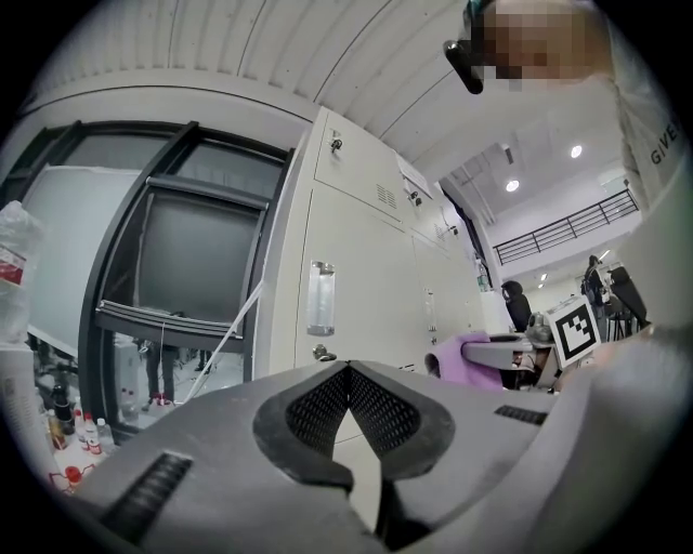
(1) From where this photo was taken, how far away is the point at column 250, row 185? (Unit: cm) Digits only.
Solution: 108.9
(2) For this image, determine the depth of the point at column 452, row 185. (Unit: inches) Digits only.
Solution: 144.4
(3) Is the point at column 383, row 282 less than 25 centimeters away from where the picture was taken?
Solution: nope
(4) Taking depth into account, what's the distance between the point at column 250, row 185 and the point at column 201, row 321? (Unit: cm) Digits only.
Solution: 105.9
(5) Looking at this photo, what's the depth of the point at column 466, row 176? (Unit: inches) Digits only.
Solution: 140.8
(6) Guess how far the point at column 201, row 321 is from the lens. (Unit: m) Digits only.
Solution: 0.626
